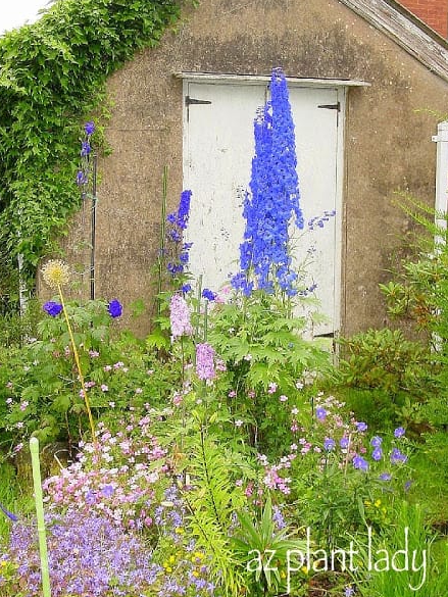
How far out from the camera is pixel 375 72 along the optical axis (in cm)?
796

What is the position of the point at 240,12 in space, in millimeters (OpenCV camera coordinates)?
(147, -2566, 7406)

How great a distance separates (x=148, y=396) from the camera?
5.43m

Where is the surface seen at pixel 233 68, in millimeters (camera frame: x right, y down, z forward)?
(83, -2067, 7427)

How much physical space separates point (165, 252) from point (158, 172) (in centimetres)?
70

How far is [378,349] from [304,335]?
1.62 m

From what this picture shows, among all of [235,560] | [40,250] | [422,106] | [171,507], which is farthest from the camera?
[422,106]

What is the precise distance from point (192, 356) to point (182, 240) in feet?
9.49

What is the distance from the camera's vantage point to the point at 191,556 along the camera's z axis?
350 centimetres

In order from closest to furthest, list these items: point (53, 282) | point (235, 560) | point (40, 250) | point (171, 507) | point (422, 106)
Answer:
point (235, 560)
point (171, 507)
point (53, 282)
point (40, 250)
point (422, 106)

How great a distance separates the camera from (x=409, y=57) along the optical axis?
8.06m

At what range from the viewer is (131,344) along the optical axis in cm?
669

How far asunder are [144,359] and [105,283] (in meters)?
1.48

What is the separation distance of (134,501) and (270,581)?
865mm

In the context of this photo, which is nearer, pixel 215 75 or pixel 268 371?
pixel 268 371

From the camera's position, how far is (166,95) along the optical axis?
7241mm

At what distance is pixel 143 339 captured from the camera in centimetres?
730

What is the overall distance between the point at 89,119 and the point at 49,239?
3.49 feet

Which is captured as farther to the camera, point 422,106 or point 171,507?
point 422,106

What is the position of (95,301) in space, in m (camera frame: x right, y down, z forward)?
(-0.89, 0.02, 5.74)

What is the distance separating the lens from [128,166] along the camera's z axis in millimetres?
7196

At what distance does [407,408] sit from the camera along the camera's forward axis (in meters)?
6.07

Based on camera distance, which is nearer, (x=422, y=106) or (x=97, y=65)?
(x=97, y=65)
